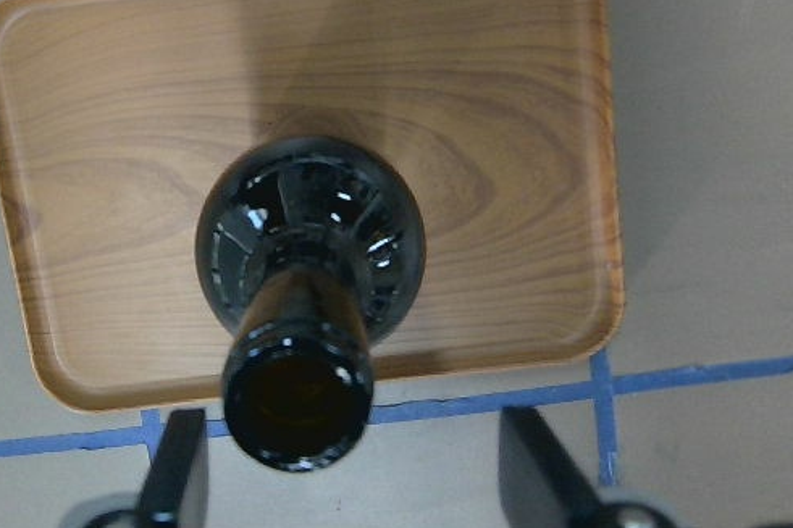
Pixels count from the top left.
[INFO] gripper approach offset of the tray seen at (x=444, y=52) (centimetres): 21.8
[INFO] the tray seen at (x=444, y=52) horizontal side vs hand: right
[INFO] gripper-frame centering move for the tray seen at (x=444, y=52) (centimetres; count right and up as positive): 6.2, 9.6
